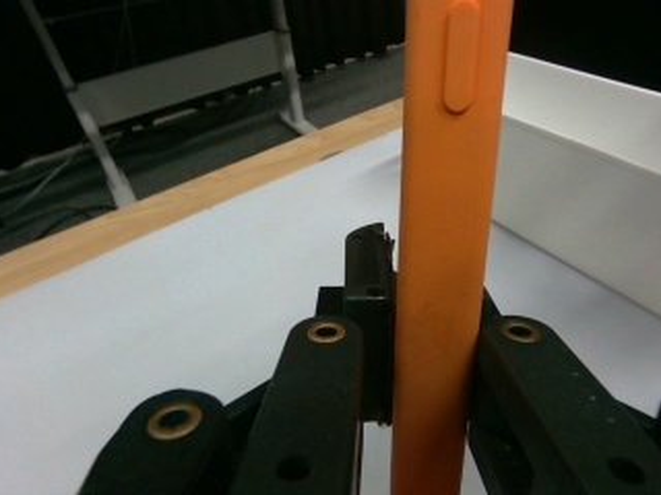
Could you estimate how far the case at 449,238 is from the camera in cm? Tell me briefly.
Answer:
Estimated at 6.9 centimeters.
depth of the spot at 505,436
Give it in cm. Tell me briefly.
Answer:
Close to 7.0 centimeters.
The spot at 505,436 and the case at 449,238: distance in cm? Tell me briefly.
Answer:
Around 3.3 centimeters.
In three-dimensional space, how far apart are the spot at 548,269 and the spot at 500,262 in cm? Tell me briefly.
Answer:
Estimated: 3.2 centimeters.
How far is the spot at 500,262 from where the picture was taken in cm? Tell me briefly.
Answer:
31.6 centimeters, roughly.
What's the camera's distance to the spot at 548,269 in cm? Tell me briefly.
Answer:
About 30.6 centimeters from the camera.
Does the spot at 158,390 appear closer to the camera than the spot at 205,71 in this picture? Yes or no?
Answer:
Yes
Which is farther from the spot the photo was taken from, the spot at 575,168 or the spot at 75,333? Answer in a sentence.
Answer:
The spot at 75,333, it's more distant.
